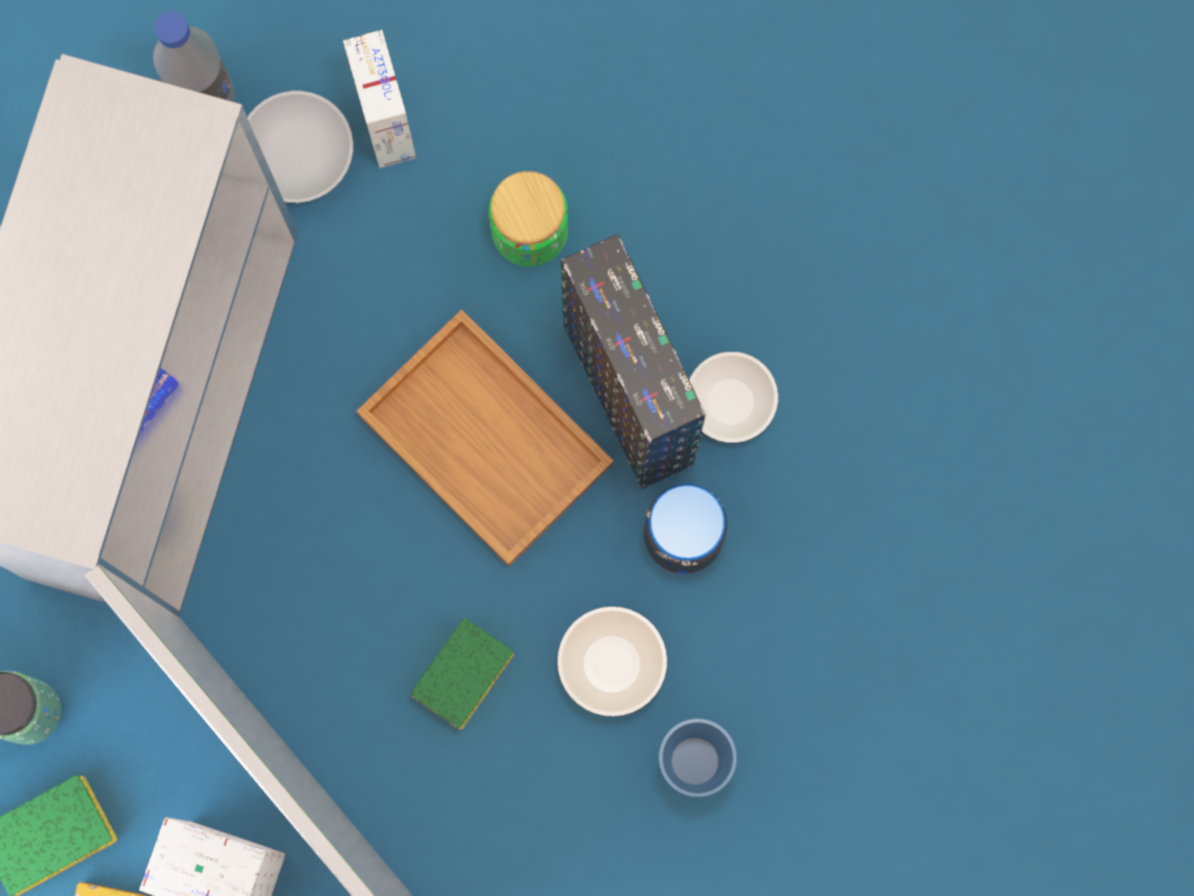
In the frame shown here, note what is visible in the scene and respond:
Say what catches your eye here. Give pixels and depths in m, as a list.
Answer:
- bowl (302, 143): 2.815 m

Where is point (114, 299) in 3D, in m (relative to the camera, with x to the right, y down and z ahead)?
(-0.390, -0.120, 2.317)

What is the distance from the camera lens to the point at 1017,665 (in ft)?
9.001

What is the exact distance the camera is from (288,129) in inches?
110.93

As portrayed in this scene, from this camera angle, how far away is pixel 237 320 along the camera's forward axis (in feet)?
9.124

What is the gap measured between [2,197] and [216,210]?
349 mm

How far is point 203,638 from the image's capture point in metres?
2.745

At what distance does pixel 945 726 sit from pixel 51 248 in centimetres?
97.8

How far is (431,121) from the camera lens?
111.16 inches

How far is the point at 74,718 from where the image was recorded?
273.3cm

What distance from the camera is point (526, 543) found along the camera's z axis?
273.6 centimetres

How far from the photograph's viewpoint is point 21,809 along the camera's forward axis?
8.817 feet

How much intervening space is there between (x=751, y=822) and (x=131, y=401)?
0.775 metres

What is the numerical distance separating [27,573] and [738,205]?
2.535 feet

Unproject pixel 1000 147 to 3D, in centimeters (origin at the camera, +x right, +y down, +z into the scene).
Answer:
(39.8, -29.6, 282.1)
